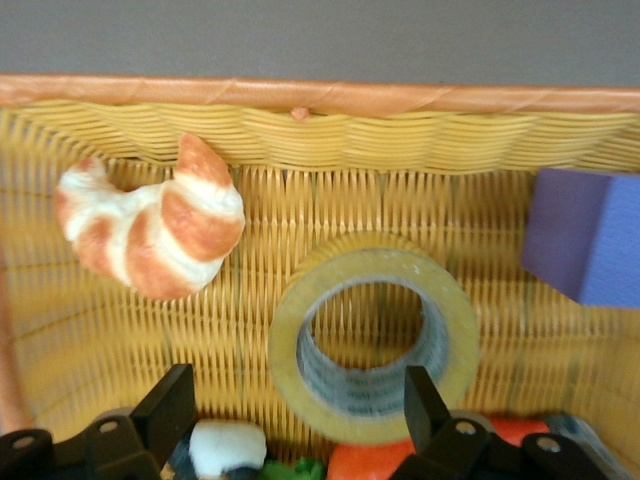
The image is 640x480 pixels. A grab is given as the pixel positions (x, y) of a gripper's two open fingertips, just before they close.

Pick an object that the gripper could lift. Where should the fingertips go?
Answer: [[258, 349], [328, 335]]

